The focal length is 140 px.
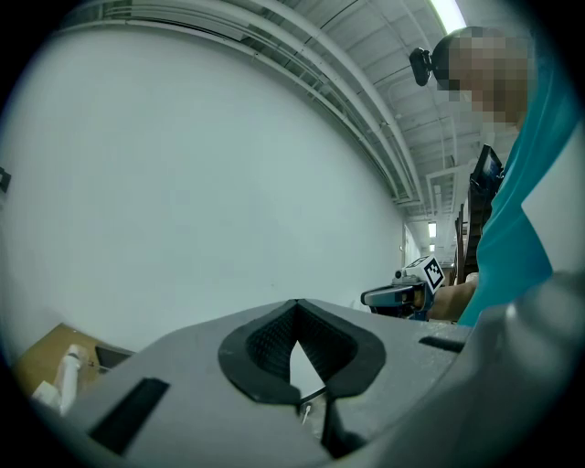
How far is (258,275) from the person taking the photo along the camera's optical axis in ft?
2.060

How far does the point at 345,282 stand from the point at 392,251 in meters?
1.402

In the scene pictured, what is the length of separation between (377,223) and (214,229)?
1.673m

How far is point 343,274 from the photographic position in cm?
102.1

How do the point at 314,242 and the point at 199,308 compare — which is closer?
the point at 199,308

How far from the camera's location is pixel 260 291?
0.626 meters

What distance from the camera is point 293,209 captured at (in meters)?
0.788

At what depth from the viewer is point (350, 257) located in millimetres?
1102

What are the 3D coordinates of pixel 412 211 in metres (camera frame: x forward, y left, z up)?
(2.681, -2.828, 0.497)

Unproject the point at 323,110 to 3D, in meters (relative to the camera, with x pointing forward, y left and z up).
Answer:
(1.123, -0.296, 1.254)

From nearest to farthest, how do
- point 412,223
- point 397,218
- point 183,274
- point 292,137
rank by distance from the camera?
point 183,274, point 292,137, point 397,218, point 412,223

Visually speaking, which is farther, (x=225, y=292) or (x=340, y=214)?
(x=340, y=214)

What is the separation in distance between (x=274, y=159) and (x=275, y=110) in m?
0.432

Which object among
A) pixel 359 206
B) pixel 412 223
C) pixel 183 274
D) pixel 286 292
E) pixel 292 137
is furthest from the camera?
pixel 412 223

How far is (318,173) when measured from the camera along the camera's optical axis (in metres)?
0.952

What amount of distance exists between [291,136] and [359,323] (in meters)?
1.042

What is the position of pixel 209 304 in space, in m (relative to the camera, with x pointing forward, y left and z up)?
(0.484, 0.351, -0.303)

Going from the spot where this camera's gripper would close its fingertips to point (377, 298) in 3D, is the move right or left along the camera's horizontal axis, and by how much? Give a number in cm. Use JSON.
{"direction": "right", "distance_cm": 13.9}

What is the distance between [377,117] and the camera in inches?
40.31

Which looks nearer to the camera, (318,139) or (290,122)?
(290,122)

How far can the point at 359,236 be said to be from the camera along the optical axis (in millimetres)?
1226

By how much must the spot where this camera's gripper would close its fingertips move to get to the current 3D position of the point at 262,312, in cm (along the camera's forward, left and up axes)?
(-2.5, 2.9, -0.1)

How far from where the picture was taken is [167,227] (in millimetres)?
420

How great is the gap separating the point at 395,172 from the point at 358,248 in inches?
60.09

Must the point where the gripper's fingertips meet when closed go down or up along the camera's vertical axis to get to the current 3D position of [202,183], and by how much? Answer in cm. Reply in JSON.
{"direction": "up", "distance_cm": 26.3}

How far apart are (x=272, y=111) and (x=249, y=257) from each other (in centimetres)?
94.8

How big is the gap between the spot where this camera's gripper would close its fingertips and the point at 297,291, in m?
0.703
